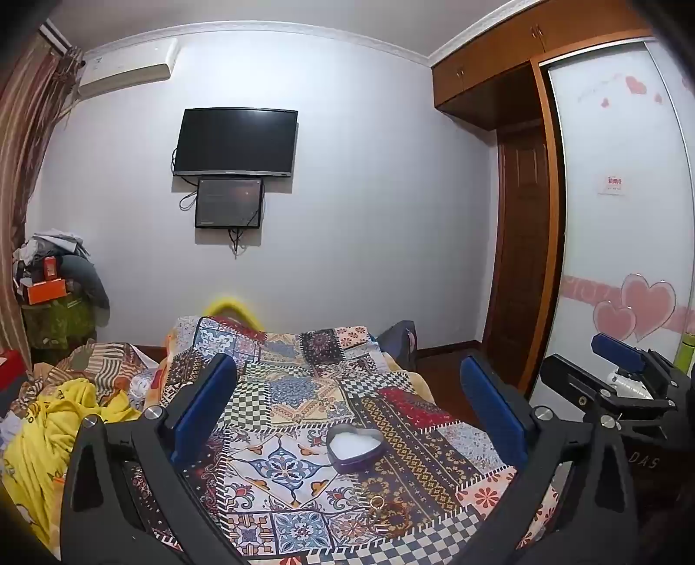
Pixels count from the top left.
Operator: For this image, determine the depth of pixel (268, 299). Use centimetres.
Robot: 160.0 cm from the camera.
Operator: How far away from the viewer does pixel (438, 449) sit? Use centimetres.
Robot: Roughly 37.9 cm from the viewpoint.
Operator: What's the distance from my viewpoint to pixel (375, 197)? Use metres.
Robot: 1.715 m from the camera.
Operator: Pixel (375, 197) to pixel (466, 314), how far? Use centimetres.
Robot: I get 128.5 cm.
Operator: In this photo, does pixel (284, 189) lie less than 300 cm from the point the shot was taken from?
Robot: Yes.
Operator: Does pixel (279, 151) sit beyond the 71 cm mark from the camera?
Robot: Yes.
